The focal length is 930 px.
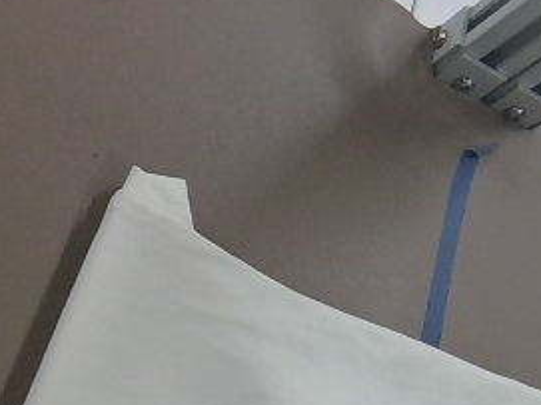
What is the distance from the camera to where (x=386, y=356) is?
1.365 ft

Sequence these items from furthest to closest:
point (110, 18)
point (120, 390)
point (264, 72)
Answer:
point (264, 72)
point (110, 18)
point (120, 390)

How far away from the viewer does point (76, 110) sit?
386 millimetres

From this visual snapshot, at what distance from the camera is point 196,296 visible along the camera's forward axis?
14.96 inches

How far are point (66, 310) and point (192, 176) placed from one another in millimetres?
86

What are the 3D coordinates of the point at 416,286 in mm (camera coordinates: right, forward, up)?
(67, 439, -39)

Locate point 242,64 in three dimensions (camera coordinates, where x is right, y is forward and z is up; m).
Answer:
(-0.013, 0.437, 0.064)

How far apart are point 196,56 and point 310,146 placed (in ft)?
0.22

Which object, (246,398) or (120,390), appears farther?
(246,398)

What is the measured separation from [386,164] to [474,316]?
0.08 m

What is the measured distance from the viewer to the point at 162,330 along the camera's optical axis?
1.203 feet

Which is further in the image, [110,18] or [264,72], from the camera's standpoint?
[264,72]

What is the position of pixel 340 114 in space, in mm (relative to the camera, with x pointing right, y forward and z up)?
(33, 455, 42)

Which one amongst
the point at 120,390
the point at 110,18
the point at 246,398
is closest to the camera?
the point at 120,390

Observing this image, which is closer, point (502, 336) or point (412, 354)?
point (412, 354)

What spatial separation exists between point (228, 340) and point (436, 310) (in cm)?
11.0

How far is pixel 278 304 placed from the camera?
39.8 cm

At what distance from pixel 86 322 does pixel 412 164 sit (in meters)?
0.19

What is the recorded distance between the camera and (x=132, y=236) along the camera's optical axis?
0.38m

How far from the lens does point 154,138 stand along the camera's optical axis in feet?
1.31

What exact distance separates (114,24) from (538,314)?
0.25 metres

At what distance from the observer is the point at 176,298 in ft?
1.23

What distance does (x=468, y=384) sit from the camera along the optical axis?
0.43 metres
